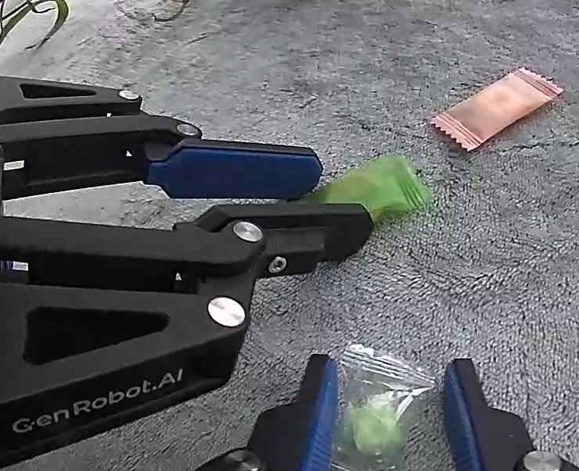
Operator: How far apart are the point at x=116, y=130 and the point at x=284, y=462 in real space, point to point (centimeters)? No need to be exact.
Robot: About 9 cm.
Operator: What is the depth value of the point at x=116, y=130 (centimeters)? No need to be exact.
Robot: About 13 cm.
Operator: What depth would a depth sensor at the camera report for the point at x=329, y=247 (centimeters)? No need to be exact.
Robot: About 14 cm.
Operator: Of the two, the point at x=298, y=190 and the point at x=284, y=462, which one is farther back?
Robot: The point at x=298, y=190.
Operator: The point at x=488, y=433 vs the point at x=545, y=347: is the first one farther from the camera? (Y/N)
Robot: N.
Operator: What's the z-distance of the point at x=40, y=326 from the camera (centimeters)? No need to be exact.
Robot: About 7 cm.
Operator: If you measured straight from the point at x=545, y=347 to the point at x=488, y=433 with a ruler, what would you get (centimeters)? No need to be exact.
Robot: About 5 cm.
